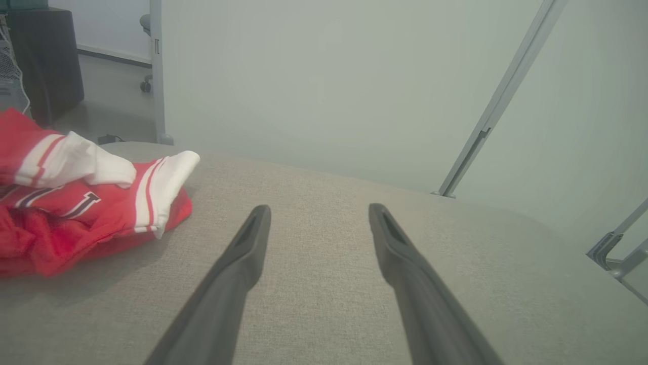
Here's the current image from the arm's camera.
<question>Is the spot at (161,277) farther from the camera than the spot at (328,36), or is it the other way around?</question>
<answer>the spot at (328,36)</answer>
<question>Is the spot at (442,53) farther from the camera than the spot at (149,259), or is it the other way around?</question>
<answer>the spot at (442,53)</answer>
<question>Is the spot at (480,50) farther from the camera than the spot at (142,277), or is it the other way around?</question>
<answer>the spot at (480,50)</answer>
